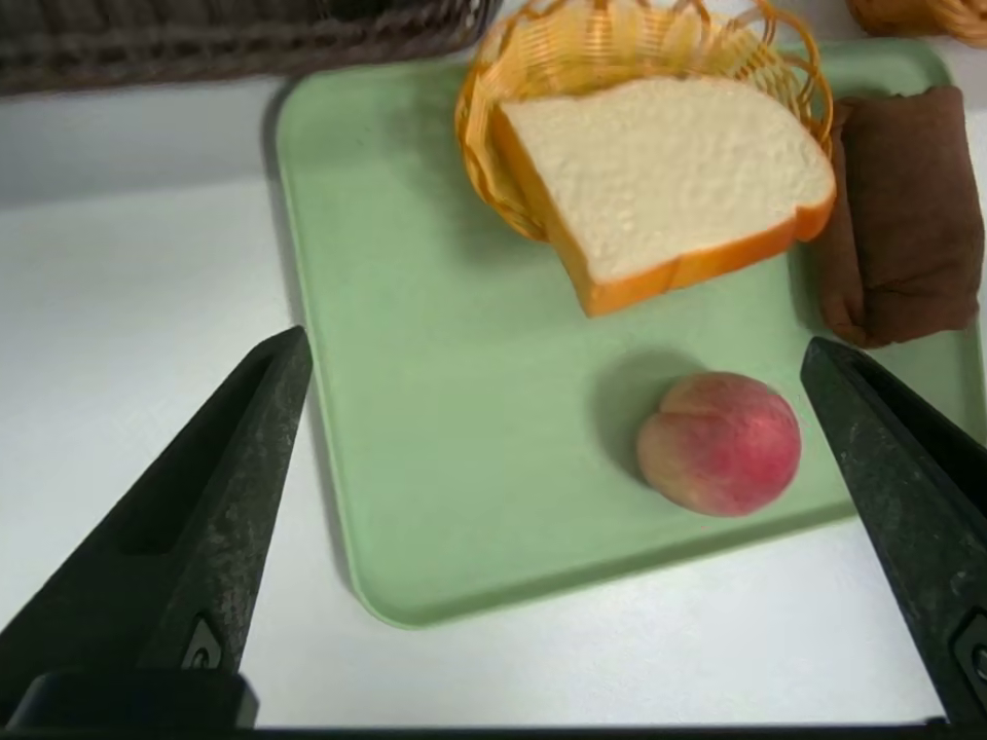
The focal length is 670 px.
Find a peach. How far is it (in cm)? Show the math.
Pixel: (721, 438)
Endpoints: (661, 401), (783, 489)
Span in the image = sqrt((783 - 661)^2 + (489 - 401)^2) = 150 px
True span: about 6.8 cm
Distance = focal length * true span / span in the image = 670 * 6.8 / 150 = 30.4 cm
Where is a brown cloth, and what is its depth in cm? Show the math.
Pixel: (899, 245)
Endpoints: (880, 98), (911, 339)
Span in the image = sqrt((911 - 880)^2 + (339 - 98)^2) = 243 px
True span: about 12.3 cm
Distance = focal length * true span / span in the image = 670 * 12.3 / 243 = 33.9 cm
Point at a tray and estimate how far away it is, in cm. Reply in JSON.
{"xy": [487, 392], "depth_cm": 33.8}
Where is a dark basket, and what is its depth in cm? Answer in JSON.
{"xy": [145, 47], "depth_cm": 20.9}
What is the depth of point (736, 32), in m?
0.32
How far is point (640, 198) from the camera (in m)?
0.27
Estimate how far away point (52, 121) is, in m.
0.29
